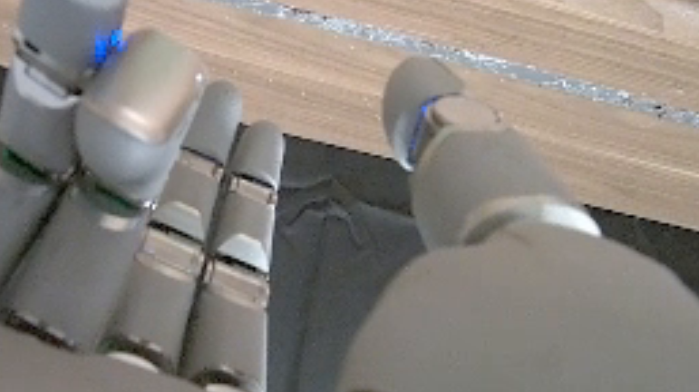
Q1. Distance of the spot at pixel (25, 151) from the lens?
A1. 0.091 m.

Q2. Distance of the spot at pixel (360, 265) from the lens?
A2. 0.659 m.

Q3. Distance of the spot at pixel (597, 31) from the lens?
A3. 0.346 m.

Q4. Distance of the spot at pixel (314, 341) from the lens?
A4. 0.631 m.

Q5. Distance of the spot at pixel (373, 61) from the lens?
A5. 0.408 m.

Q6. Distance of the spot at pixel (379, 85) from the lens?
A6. 0.447 m.

